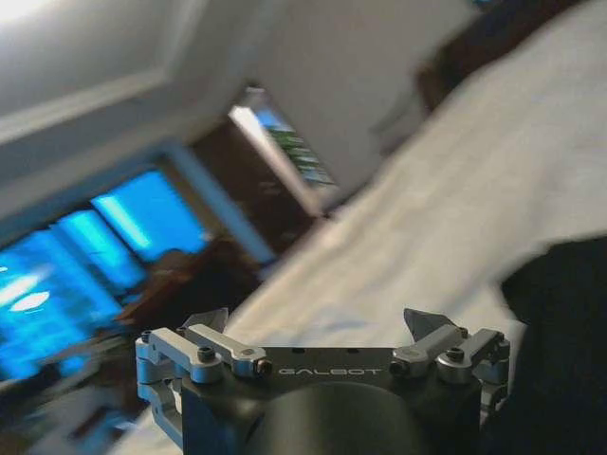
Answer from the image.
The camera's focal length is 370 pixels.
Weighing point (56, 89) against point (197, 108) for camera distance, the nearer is point (56, 89).
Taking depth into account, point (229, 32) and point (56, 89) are 175 centimeters apart.
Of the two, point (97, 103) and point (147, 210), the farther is point (147, 210).
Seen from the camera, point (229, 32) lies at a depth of 376 centimeters.
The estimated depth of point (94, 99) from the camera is 317 centimeters.
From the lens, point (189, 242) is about 452 centimeters away.
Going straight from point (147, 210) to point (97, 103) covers 138 centimeters.
